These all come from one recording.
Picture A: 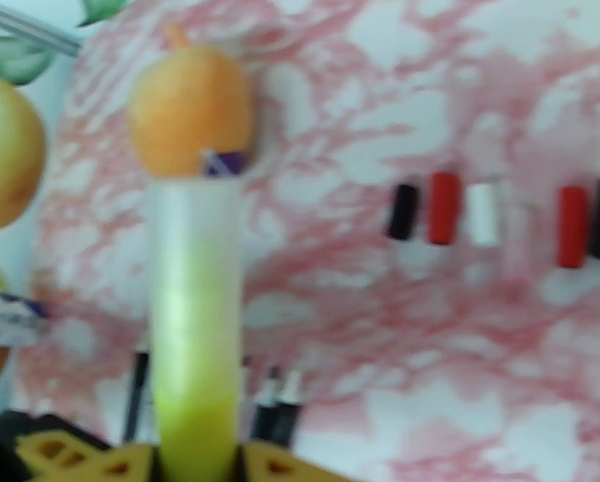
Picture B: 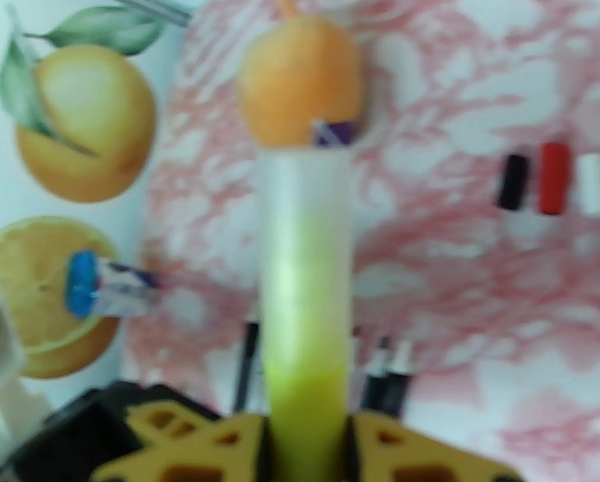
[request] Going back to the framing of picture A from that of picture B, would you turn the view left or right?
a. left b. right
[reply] b
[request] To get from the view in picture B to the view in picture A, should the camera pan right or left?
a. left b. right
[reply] b
